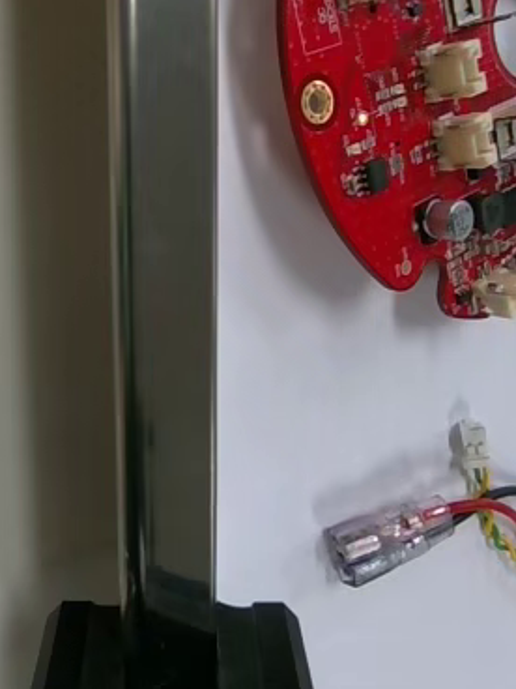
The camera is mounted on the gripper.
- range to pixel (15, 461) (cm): 10.6
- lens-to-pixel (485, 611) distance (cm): 17.1
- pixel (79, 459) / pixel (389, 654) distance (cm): 8.4
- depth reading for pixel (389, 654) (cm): 15.9
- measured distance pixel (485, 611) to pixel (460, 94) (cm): 11.0
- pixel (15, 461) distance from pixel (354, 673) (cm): 8.6
